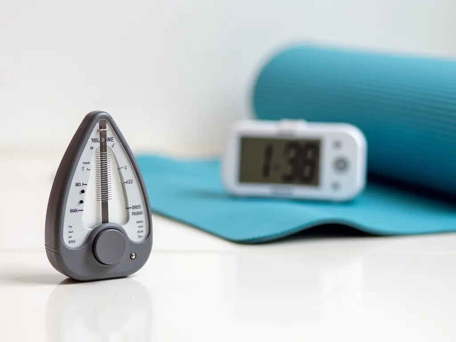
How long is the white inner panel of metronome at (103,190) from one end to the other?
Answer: 8 cm.
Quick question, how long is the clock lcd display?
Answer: 8 cm.
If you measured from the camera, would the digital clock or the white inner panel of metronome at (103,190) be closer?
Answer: The white inner panel of metronome.
